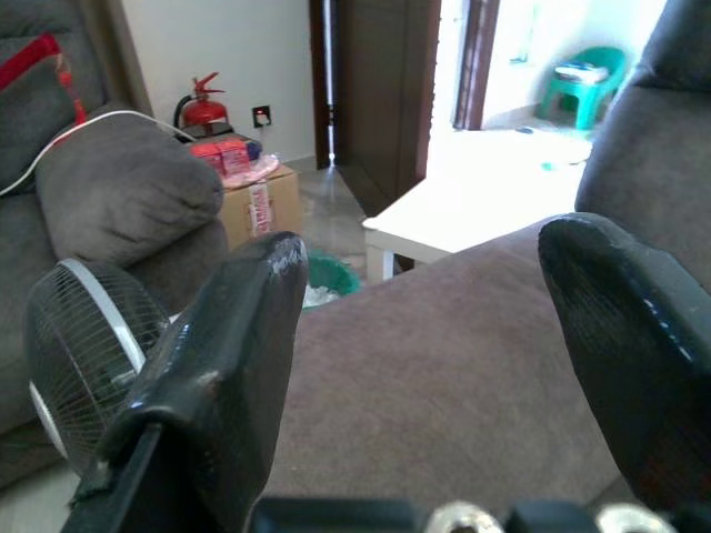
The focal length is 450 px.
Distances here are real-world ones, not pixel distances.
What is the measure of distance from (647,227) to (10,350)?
0.854 metres

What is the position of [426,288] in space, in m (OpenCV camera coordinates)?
(0.072, 0.028, 0.444)

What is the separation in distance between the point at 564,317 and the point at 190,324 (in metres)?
0.071

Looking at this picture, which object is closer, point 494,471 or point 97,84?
point 494,471

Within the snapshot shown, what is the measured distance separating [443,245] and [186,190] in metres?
0.500

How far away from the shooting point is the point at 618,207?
0.519 meters

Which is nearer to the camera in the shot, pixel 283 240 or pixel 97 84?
pixel 283 240

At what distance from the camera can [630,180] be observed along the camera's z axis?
0.505 m

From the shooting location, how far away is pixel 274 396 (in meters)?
0.072

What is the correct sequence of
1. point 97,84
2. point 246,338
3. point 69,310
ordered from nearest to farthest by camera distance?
point 246,338
point 69,310
point 97,84

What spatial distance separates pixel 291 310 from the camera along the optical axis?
0.083m

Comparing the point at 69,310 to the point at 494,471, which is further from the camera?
the point at 69,310

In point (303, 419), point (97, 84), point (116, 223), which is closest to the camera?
point (303, 419)

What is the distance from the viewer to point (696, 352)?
0.057 metres

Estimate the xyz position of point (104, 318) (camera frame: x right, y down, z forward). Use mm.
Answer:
(-251, 59, 449)

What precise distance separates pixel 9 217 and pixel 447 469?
36.86 inches

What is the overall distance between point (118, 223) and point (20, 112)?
0.492 metres

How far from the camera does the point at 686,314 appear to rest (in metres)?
0.061

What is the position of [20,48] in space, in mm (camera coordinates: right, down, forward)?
(-693, -440, 928)

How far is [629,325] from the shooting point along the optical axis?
6.8 centimetres

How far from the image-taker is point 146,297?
0.502 metres

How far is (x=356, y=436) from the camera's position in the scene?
310 mm

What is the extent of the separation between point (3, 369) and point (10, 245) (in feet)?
0.769
